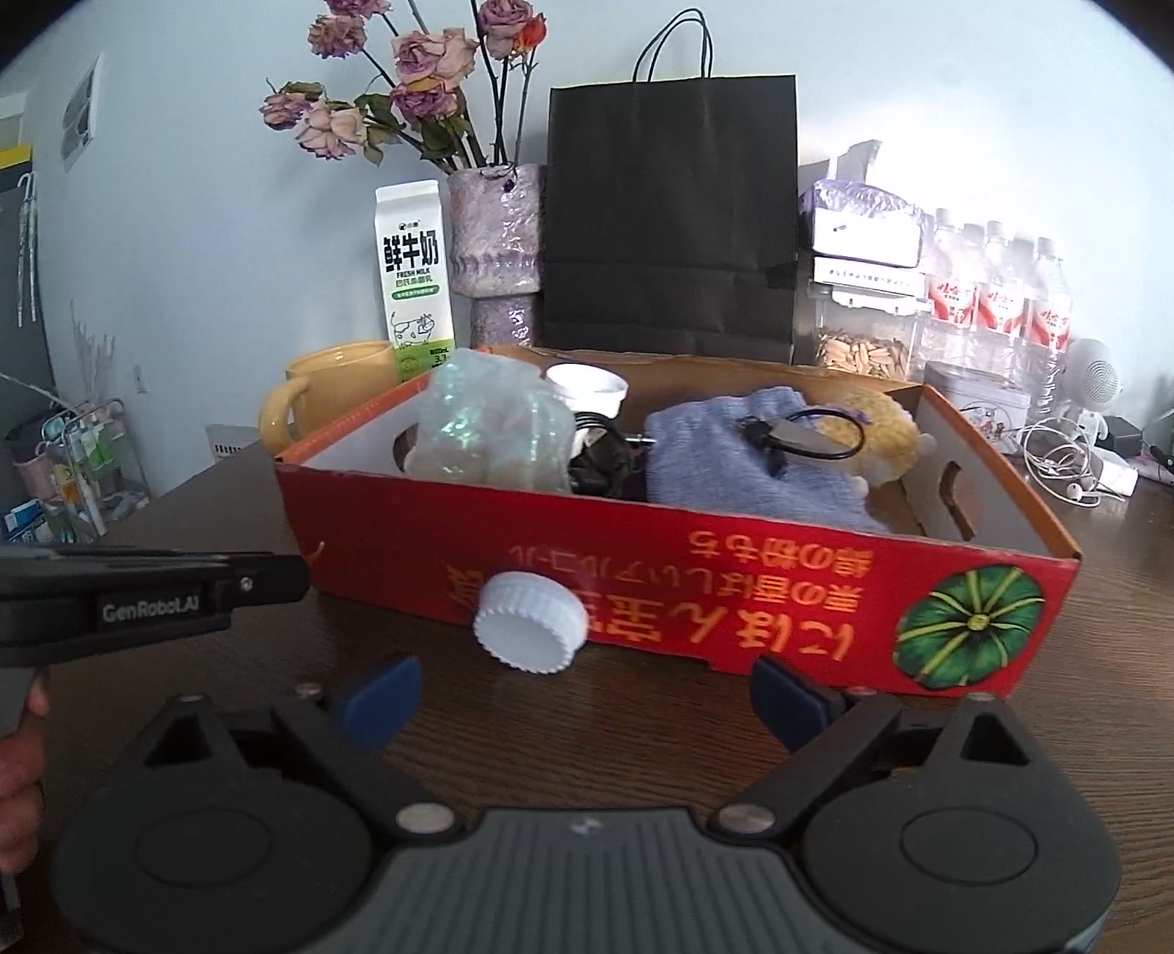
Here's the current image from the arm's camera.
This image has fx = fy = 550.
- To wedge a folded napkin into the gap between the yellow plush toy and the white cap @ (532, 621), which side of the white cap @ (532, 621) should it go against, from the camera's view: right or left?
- Right
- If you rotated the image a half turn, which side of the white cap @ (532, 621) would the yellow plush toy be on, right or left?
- Left
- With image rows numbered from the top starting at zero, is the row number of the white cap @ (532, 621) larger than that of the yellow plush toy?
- Yes
